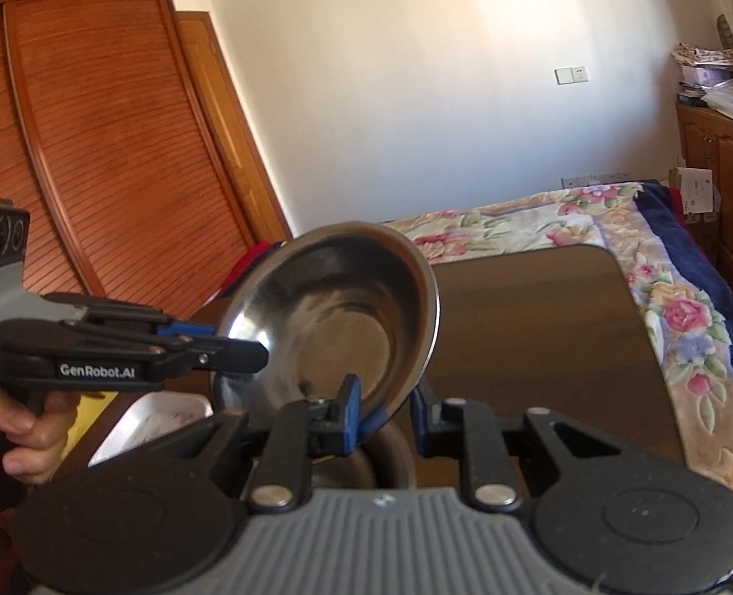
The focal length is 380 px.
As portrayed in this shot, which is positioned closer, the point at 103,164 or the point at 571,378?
the point at 571,378

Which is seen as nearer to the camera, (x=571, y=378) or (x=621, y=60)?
(x=571, y=378)

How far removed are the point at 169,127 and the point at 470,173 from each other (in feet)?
5.040

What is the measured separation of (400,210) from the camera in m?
2.247

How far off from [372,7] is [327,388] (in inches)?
85.54

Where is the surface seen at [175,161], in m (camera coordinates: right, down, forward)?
(-0.676, -0.473, 1.156)

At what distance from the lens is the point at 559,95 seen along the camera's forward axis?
1557 millimetres

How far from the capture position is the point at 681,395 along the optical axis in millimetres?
426

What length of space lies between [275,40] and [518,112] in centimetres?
149.1

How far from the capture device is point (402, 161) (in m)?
2.075

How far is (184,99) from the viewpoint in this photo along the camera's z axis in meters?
1.175

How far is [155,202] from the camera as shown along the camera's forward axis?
108.5 centimetres

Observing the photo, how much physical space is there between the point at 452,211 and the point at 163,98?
1170 mm

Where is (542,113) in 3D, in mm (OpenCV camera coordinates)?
(899, -956, 1648)

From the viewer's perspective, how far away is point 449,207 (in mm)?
2128

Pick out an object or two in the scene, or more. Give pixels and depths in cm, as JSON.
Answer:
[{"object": "tall slatted wooden wardrobe", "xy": [91, 129], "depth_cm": 84.4}]

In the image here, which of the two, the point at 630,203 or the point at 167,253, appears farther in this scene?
the point at 167,253

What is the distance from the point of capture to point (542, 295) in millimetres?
351
